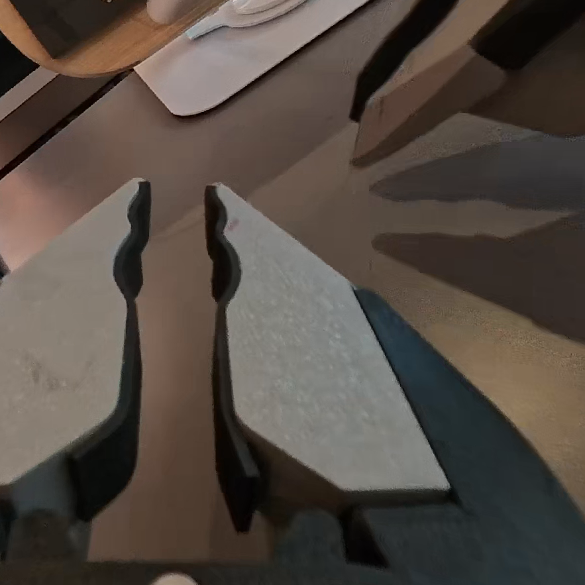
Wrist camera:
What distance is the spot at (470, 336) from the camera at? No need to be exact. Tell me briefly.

Around 18 centimetres.

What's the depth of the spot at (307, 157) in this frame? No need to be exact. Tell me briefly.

I'd estimate 26 centimetres.

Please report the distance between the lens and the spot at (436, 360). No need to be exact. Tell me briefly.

Looks like 9 centimetres.

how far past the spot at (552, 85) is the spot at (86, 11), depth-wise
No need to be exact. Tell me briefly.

Around 5 centimetres deeper.

